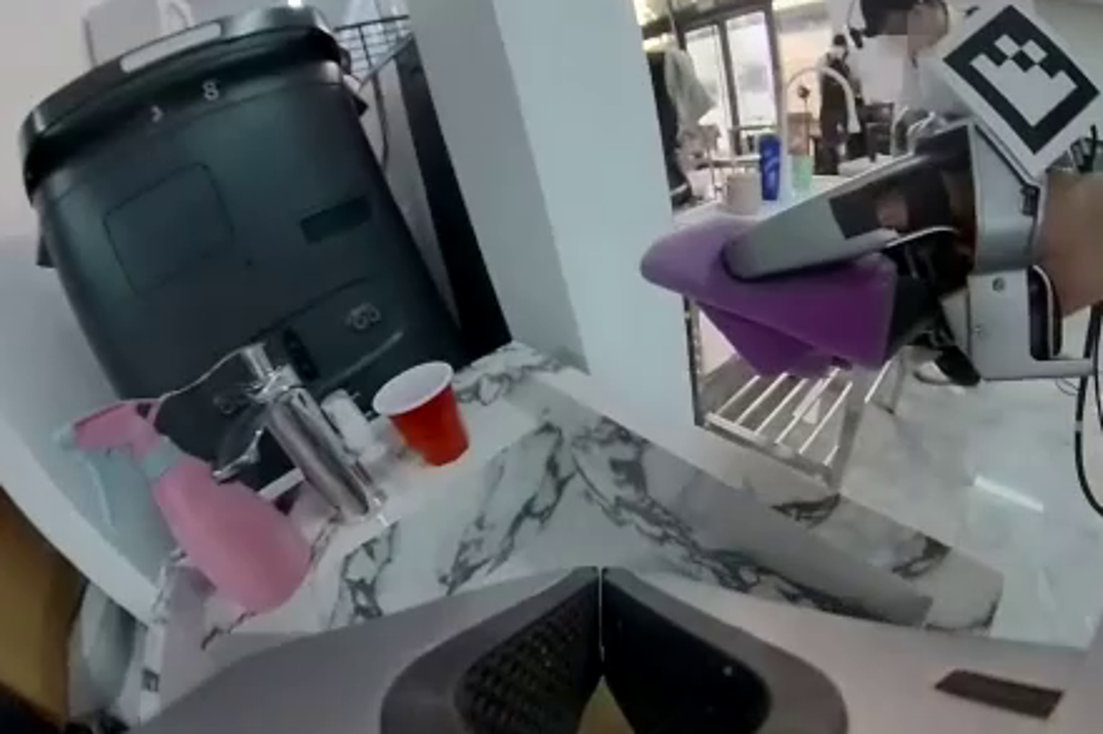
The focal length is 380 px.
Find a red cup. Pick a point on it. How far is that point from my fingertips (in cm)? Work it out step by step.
Where the fingertips would meet: at (624, 561), depth ~ 11.0 cm
Red cup: at (419, 402), depth ~ 29.1 cm
Forward = object depth - fingertip depth = 29.1 - 11.0 = 18.1 cm
Right of the fingertips ~ -15.2 cm
Down from the fingertips ~ -4.1 cm
Straight-line distance = sqrt(forward**2 + right**2 + down**2) = sqrt(18.1**2 + (-15.2)**2 + (-4.1)**2) = 24.0 cm
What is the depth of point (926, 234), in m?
0.123
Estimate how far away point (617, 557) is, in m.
0.359
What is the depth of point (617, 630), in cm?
9.4
